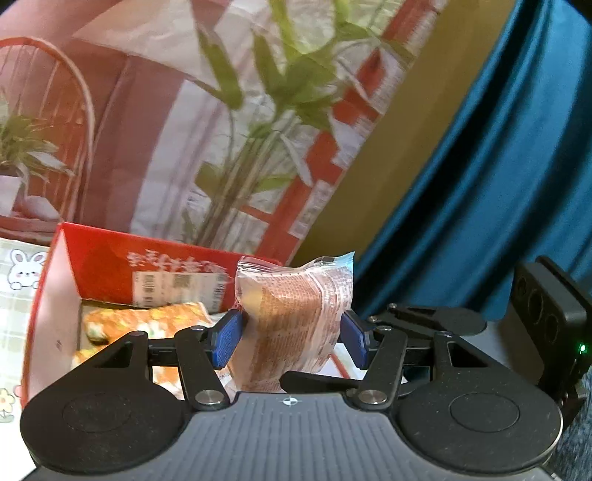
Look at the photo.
The open red box near (x=107, y=259) and the blue curtain near (x=500, y=185): distance, in cm?
Answer:
Roughly 70.8 centimetres in a straight line.
camera distance: the open red box near (x=107, y=259) less than the blue curtain near (x=500, y=185)?
Answer:
Yes.
For this image, determine the depth of the spot at (x=433, y=142). Answer in cm.
Answer:
Estimated at 66.2 centimetres.
Is the separation between the spot at (x=367, y=171) and the camera under 80 centimetres?
Answer:
Yes.
Nearer to camera: the spot at (x=152, y=154), or the spot at (x=438, y=165)?
Answer:
Going with the spot at (x=152, y=154).
Depth to the spot at (x=358, y=138), please. Answer in cm.
Answer:
That's 54.0 centimetres.
How big is the depth gap between the spot at (x=205, y=151) and the spot at (x=156, y=76), in cm?
Answer:
Approximately 11.5 centimetres.
Any idea how far the spot at (x=156, y=76) is from the spot at (x=205, y=151), in cm?
Answer:
16.1 centimetres or so.
